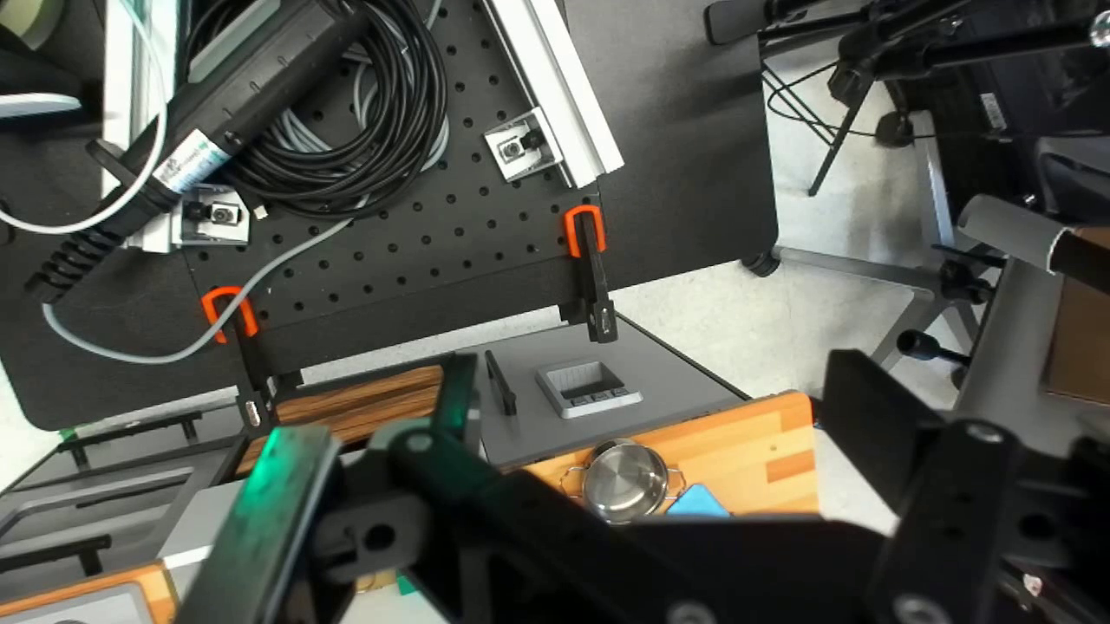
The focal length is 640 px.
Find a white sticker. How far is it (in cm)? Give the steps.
Position in the image: (198, 157)
Edges: (169, 189), (212, 143)
Size in the image = sqrt((212 - 169)**2 + (189 - 143)**2) = 63 px
True size ~ 4.2 cm
Distance from the camera = focal length * true size / size in the image = 640 * 4.2 / 63 = 42.7 cm
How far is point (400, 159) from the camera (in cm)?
49.4
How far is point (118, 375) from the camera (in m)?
0.518
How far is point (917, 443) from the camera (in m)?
0.125
